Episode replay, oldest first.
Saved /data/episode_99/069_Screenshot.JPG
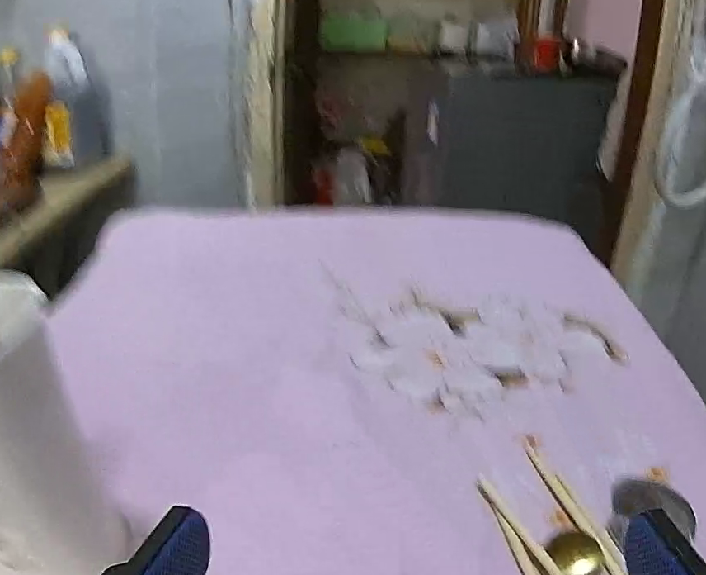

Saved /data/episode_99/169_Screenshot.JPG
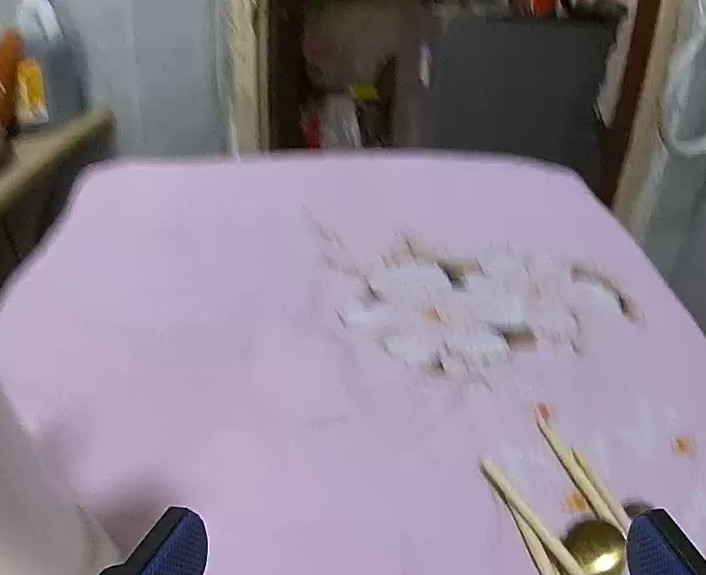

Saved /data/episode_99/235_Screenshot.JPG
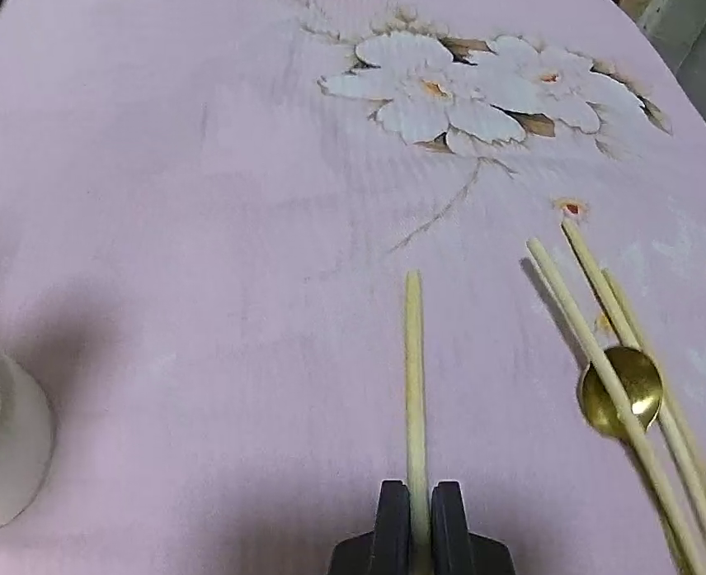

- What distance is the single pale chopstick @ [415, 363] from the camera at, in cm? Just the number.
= 14.5
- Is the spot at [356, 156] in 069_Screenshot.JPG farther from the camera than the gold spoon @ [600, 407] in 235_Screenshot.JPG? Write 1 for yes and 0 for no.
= 1
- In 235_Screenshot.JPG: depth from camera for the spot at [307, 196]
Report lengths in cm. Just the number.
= 17.9
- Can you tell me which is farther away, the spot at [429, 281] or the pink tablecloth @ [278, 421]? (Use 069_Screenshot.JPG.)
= spot at [429, 281]
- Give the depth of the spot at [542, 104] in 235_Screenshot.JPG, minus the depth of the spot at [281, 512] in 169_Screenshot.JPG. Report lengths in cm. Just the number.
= 5.1
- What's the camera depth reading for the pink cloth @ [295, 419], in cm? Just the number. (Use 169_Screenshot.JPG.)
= 22.4
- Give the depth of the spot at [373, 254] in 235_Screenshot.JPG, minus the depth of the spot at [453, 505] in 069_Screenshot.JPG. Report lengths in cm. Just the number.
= -4.6
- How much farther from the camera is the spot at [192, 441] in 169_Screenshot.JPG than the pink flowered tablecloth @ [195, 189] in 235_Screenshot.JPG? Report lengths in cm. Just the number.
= 3.3
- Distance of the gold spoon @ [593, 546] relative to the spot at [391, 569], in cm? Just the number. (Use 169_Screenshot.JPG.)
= 7.7
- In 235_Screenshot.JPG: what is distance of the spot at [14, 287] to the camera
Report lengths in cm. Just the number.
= 15.4
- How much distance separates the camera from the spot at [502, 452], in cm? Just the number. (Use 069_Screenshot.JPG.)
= 23.9
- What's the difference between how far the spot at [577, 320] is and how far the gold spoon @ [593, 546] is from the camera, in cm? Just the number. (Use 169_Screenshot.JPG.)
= 13.3
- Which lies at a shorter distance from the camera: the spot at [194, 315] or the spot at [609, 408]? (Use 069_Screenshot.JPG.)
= spot at [609, 408]
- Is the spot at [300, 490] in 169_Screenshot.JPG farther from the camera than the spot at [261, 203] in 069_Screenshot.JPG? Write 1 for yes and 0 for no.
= 0
